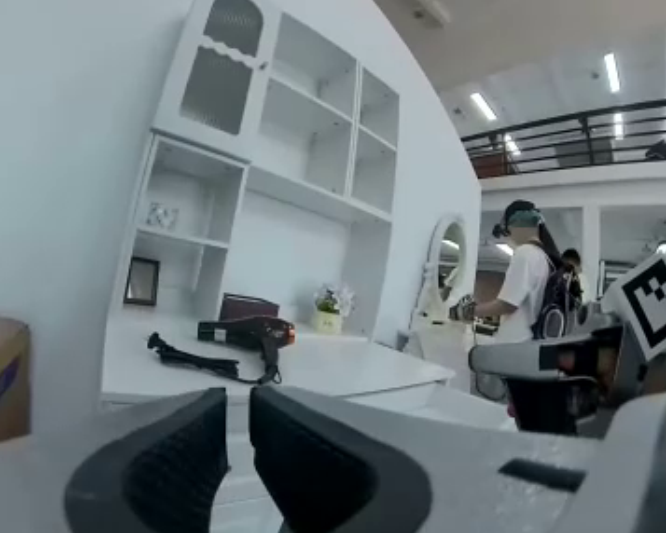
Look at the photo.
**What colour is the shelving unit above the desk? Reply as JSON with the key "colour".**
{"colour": "white"}

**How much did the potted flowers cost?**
Can't tell from the photo.

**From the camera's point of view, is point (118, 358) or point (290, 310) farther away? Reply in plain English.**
My answer is point (290, 310).

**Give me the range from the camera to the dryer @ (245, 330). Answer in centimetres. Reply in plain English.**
The camera is 64.5 cm from the dryer @ (245, 330).

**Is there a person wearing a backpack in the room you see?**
Yes, a person in the room is wearing a backpack.

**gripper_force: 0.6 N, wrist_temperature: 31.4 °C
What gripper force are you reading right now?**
My gripper force reading is 0.6 N.

